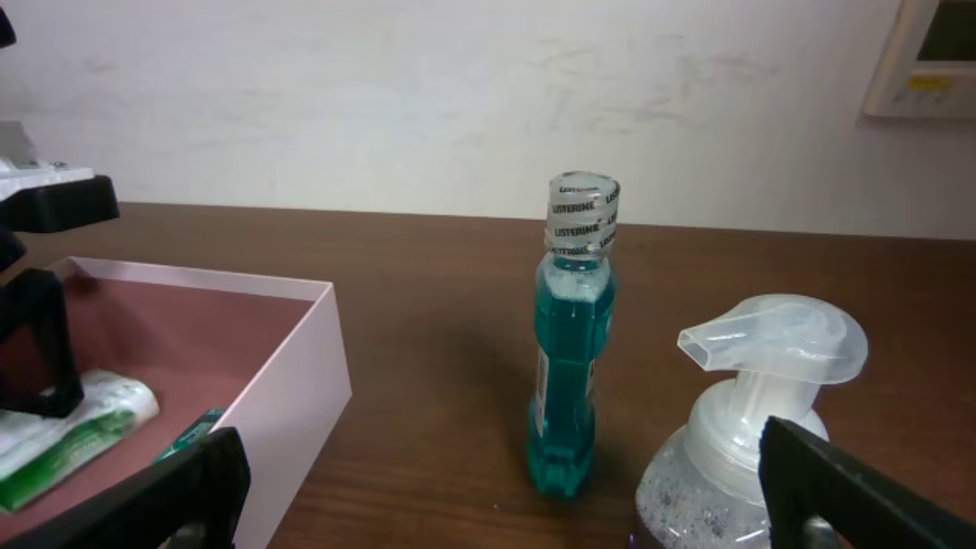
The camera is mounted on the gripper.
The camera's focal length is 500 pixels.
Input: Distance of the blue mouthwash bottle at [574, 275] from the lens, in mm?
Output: roughly 217 mm
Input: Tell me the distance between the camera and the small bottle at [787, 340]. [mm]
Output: roughly 138 mm
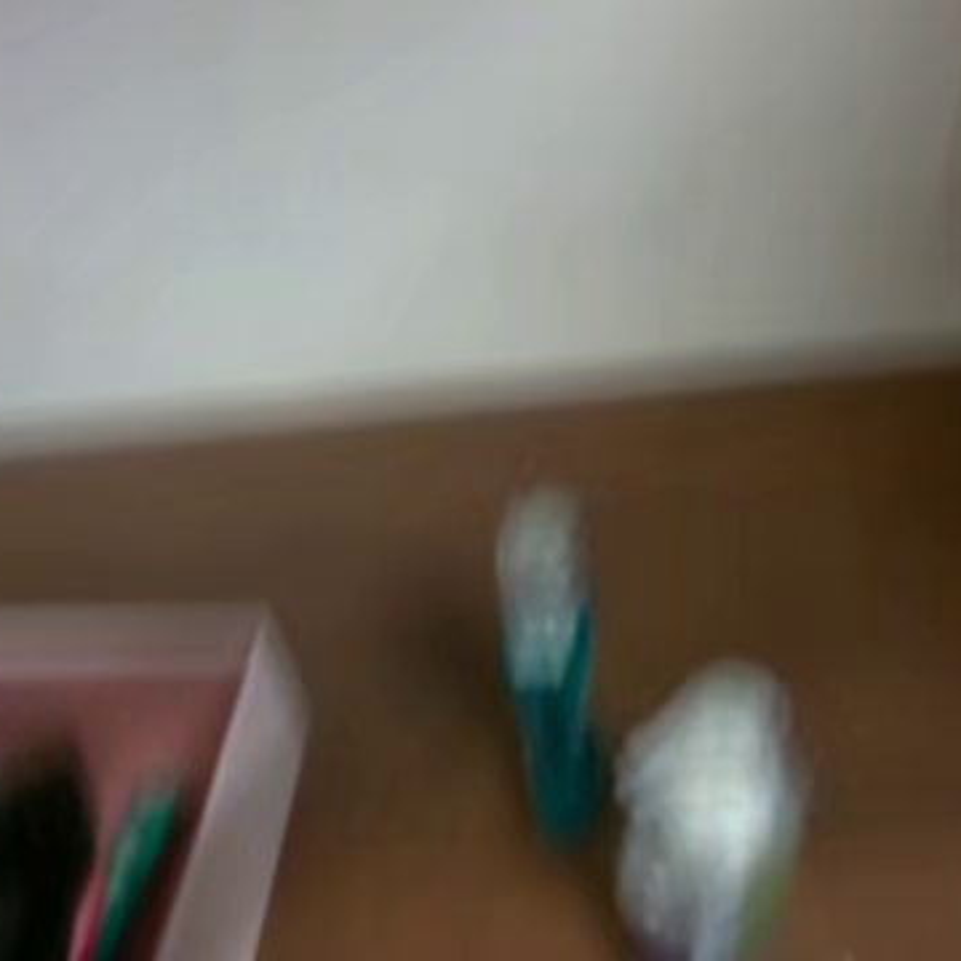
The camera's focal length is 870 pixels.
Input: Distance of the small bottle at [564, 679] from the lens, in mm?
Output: roughly 359 mm
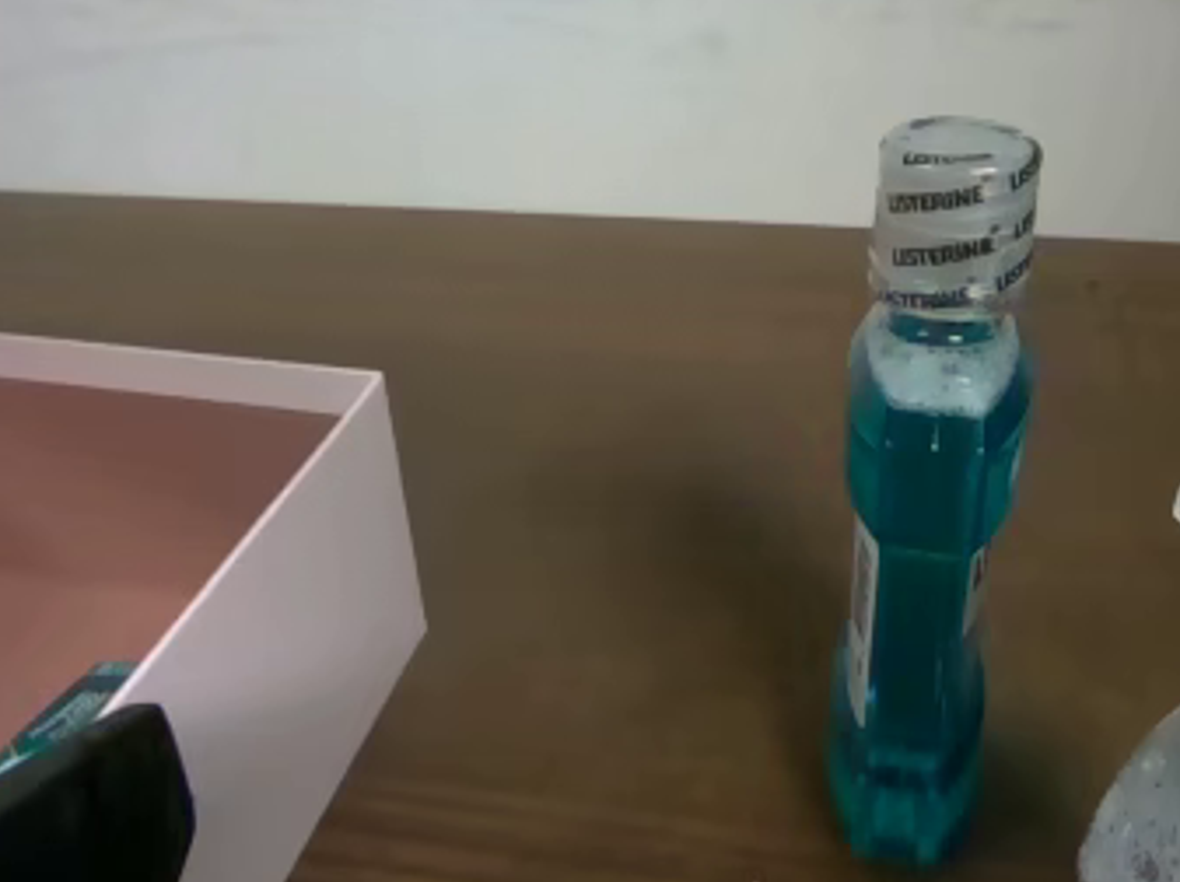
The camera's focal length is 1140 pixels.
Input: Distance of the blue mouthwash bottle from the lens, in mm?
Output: roughly 217 mm
